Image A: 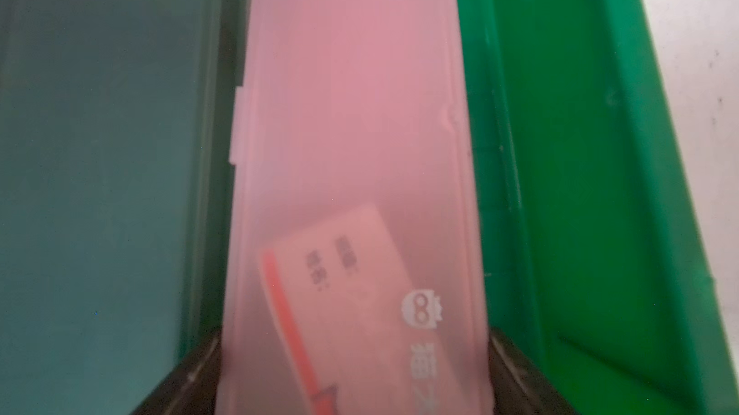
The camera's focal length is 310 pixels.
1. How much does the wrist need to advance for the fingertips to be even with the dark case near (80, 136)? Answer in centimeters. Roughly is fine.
about 3 cm
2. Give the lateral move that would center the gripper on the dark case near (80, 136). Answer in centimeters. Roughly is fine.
10 cm to the left
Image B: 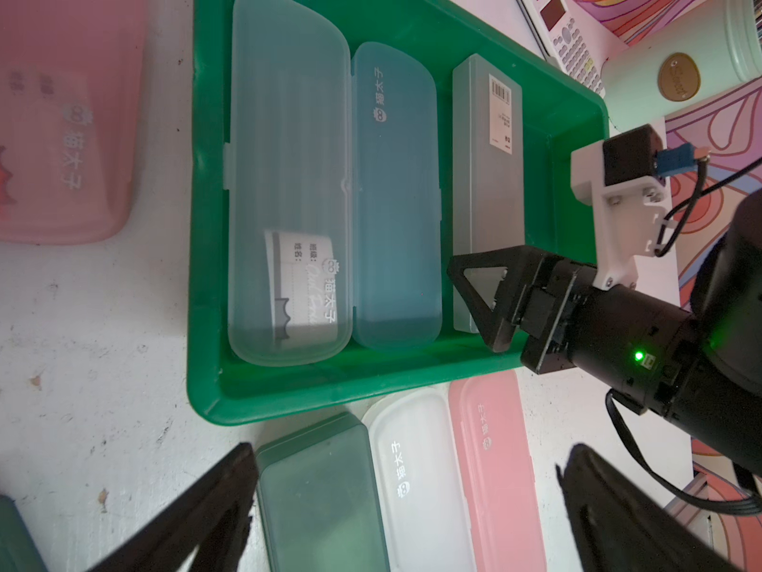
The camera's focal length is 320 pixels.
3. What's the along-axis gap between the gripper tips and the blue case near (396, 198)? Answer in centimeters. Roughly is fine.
about 19 cm
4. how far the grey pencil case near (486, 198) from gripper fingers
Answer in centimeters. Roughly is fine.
about 22 cm
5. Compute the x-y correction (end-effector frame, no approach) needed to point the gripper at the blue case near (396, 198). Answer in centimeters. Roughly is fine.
1 cm to the left / 3 cm up
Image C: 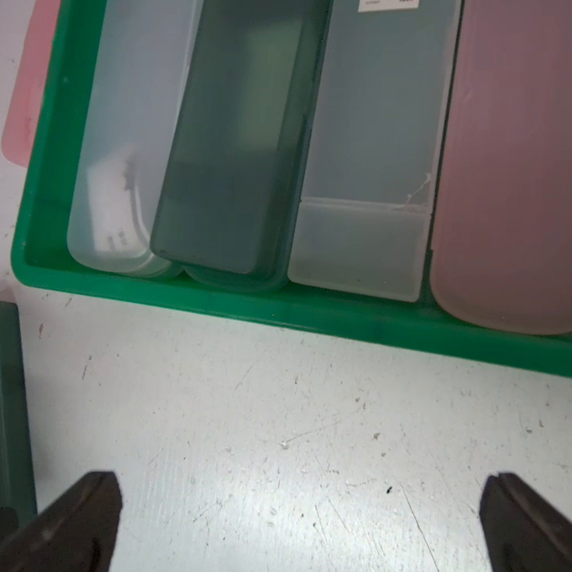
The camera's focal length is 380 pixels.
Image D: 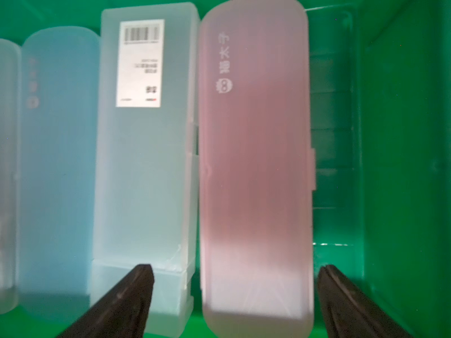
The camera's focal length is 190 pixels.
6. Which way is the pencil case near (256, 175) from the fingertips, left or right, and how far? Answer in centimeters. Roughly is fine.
1 cm to the right
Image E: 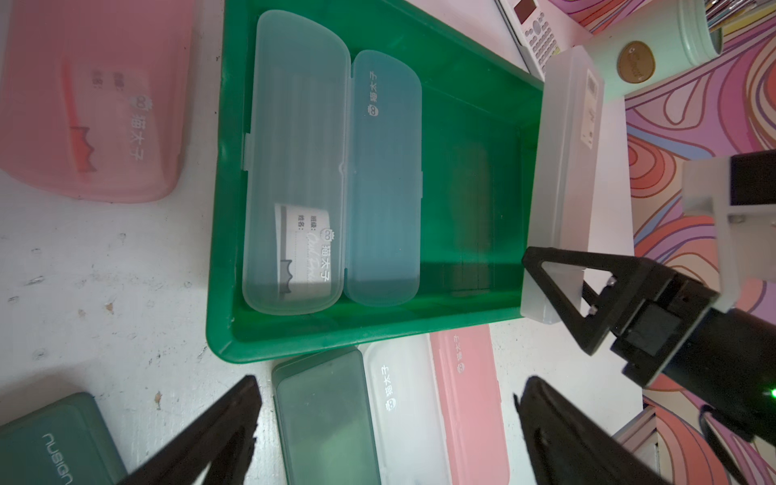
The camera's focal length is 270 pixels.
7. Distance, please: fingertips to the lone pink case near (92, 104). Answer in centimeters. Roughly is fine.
about 21 cm
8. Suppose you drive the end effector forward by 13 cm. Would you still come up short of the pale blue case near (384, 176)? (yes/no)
yes
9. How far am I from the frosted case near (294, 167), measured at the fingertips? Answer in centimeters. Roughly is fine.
about 17 cm
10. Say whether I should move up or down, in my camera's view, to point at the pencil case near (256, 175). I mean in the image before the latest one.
up
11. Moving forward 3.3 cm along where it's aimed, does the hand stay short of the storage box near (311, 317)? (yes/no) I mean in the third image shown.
yes
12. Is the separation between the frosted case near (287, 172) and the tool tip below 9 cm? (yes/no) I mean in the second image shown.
no
